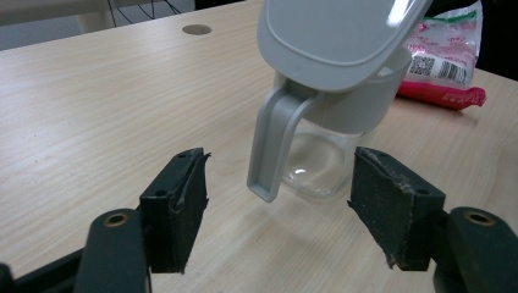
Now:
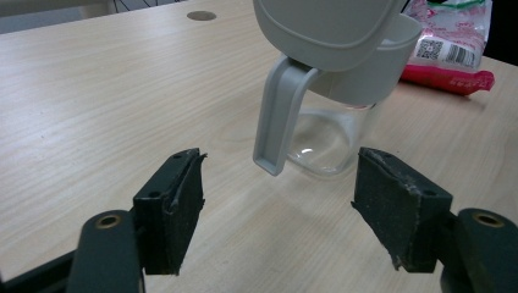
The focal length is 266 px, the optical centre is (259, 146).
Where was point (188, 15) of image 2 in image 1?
[184, 29]
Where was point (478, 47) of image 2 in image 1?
[469, 62]
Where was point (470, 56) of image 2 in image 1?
[462, 73]
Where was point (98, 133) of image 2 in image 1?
[92, 156]
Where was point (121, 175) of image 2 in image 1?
[115, 200]
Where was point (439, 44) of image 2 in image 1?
[431, 61]
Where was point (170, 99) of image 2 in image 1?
[165, 119]
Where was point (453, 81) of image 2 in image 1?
[446, 96]
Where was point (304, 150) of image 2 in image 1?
[298, 171]
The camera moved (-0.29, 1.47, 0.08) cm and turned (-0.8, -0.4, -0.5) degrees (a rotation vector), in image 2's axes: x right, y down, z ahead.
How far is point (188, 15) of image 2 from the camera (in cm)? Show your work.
Same point in image 1: (184, 29)
Lens distortion: small
Without the rotation = (184, 29) rotated by (0.8, 0.4, 0.5) degrees = (187, 24)
Shift in y = 24 - 15 = 9 px, too small to triangulate
Estimated depth ≈ 44.1 cm
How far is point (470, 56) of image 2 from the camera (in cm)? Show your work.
Same point in image 1: (462, 73)
Lens distortion: small
Without the rotation = (462, 73) rotated by (0.8, 0.4, 0.5) degrees = (466, 70)
Shift in y = 70 - 56 = 14 px
Pixels from centre = 70 - 146 = -76 px
Depth = (focal length * move down - pixels from centre * move ahead) / shift = (266 * 1.47 - (-76) * 0.08) / 14 = (391.02 - (-6.08)) / 14 = 397.1 / 14 = 28.4 cm
